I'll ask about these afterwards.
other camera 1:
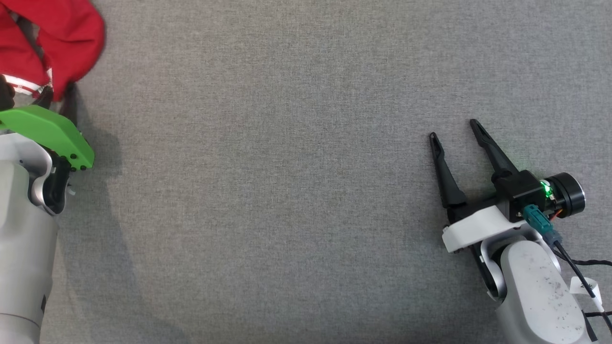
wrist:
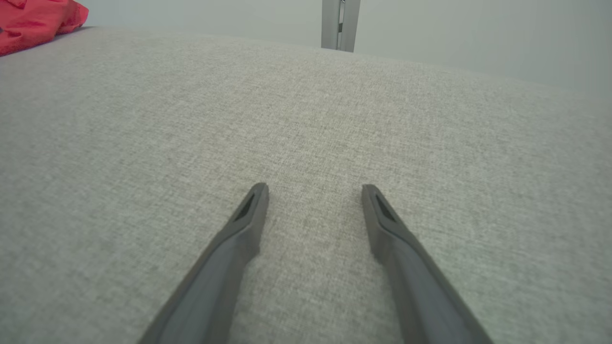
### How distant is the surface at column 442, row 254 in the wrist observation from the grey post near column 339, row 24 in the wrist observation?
551 mm

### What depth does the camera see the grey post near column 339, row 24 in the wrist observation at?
509 mm

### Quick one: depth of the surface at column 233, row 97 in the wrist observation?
161 mm

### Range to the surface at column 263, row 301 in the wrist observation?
74 mm

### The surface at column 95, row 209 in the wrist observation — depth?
99 mm

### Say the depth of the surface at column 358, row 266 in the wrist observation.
81 mm

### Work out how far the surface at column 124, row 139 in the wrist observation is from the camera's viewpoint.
130 mm

